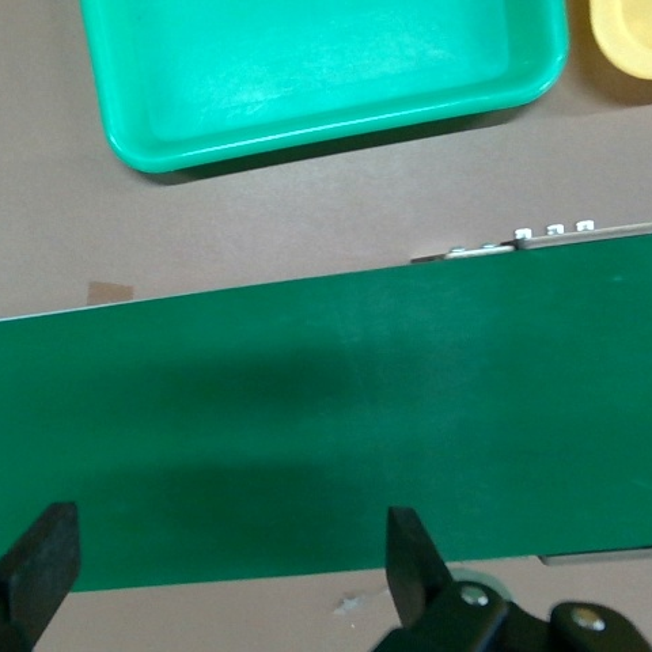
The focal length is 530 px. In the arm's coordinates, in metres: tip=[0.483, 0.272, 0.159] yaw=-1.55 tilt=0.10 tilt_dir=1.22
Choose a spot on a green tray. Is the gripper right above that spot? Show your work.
Green tray: at (207, 80)
Going straight down, the gripper lands at: (266, 433)
Offset right in the image ~ -0.039 m
Offset up in the image ~ 0.194 m
Image right, in the arm's axes = (cos(yaw), sin(yaw)) = (cos(-1.55), sin(-1.55)) = (0.021, -1.000)
Image up, in the arm's axes = (-sin(yaw), cos(yaw)) = (1.000, 0.021)
Move = offset right * image right + offset up * image up = -0.039 * (0.021, -1.000) + 0.194 * (1.000, 0.021) = (0.193, 0.043) m
New position = tip + move = (0.483, 0.272) + (0.193, 0.043) = (0.676, 0.315) m
Distance to move = sqrt(0.193**2 + 0.043**2) = 0.198 m
Lined up (within 0.02 m)? 0.198 >= 0.02, so no
